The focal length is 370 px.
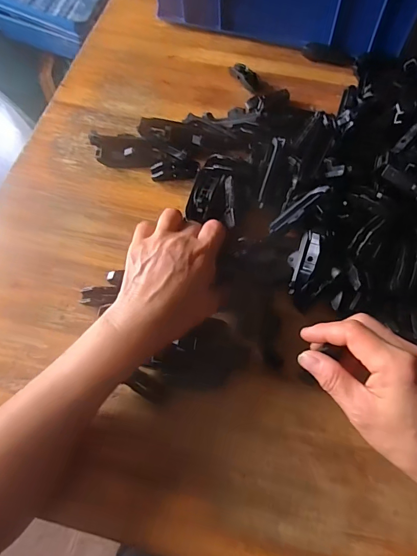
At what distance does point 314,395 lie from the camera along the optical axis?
30.9 cm

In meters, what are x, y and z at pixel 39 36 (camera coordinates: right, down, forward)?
(-0.446, -0.641, 1.034)

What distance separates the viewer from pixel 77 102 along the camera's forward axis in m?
0.47

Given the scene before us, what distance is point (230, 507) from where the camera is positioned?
279 mm

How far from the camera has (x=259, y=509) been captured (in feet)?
0.92

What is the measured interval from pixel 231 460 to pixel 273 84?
42.6 cm

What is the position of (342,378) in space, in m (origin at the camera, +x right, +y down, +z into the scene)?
(0.094, 0.070, 0.253)

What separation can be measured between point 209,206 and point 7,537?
0.31 meters

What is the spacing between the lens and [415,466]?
22.4 cm

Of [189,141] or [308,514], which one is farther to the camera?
[189,141]

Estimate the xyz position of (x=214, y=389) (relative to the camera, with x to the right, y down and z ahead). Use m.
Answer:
(0.006, 0.095, 0.314)

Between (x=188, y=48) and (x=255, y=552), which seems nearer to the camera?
(x=255, y=552)

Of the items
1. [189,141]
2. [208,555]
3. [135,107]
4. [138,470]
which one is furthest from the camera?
[135,107]

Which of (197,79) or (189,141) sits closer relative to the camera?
(189,141)

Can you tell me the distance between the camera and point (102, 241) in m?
0.39

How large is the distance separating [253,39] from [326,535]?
56.2cm

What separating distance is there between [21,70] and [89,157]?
1089 mm

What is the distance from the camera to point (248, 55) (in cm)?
48.9

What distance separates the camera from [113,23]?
51.9cm

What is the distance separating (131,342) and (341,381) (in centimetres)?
15.0

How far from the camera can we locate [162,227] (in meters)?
0.30

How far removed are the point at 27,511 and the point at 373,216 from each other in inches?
14.09

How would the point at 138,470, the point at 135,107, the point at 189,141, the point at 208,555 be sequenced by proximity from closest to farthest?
1. the point at 208,555
2. the point at 138,470
3. the point at 189,141
4. the point at 135,107
